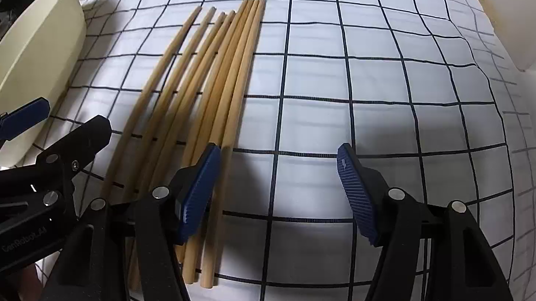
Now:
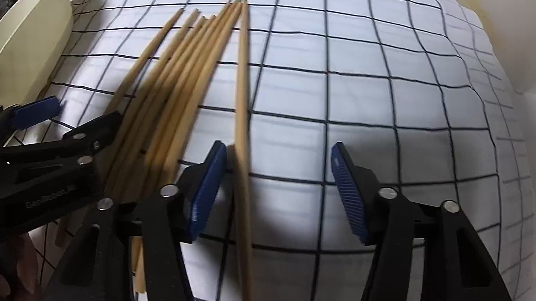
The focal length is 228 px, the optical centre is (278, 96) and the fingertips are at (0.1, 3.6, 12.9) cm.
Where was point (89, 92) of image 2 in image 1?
[114, 91]
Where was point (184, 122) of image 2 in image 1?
[221, 111]
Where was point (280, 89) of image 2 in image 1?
[304, 75]
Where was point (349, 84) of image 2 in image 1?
[367, 67]
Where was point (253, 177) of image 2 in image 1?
[287, 156]
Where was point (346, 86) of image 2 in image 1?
[365, 69]
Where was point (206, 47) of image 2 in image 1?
[232, 40]
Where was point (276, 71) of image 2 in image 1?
[300, 59]
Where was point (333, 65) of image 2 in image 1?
[350, 50]
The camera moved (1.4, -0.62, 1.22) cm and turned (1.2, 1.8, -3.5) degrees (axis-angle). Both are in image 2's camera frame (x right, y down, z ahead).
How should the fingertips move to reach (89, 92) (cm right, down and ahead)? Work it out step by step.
Match in image 1: (114, 91)
Lens distortion: too large to triangulate
Estimated depth ≈ 14.9 cm
Right of the camera ≈ -16.5 cm
Down from the camera ≈ -0.4 cm
From the fingertips = (right, down, depth) - fingertips = (-16.5, -0.4, 14.9) - (0.1, 3.6, 12.9) = (-16.6, -4.0, 2.0) cm
Between the fingers? no
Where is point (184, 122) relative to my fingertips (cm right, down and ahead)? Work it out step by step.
Match in image 1: (221, 111)
Lens distortion: too large to triangulate
Estimated depth ≈ 13.4 cm
Right of the camera ≈ -5.9 cm
Down from the camera ≈ 1.6 cm
From the fingertips = (right, down, depth) - fingertips = (-5.9, 1.6, 13.4) - (0.1, 3.6, 12.9) = (-6.0, -2.0, 0.5) cm
Between the fingers? no
